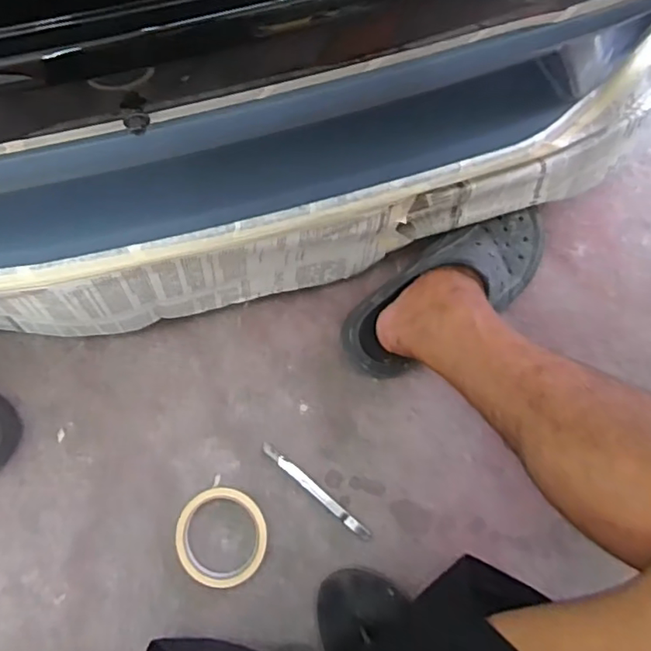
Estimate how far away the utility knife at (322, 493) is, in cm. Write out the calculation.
Edges: (263, 445), (368, 539)
Real size across the view ≈ 15.7 cm
Apparent size = √((368 − 263)² + (539 − 445)²) = 141 px
Focal length ≈ 560 px
Depth = focal length × real size / apparent size = 560 × 15.7 / 141 = 62.4 cm
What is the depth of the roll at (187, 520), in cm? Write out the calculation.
Edges: (219, 485), (219, 590)
Real size across the view ≈ 11.3 cm
Apparent size = 590 − 485 = 105 px
Depth = focal length × real size / apparent size = 560 × 11.3 / 105 = 60.3 cm
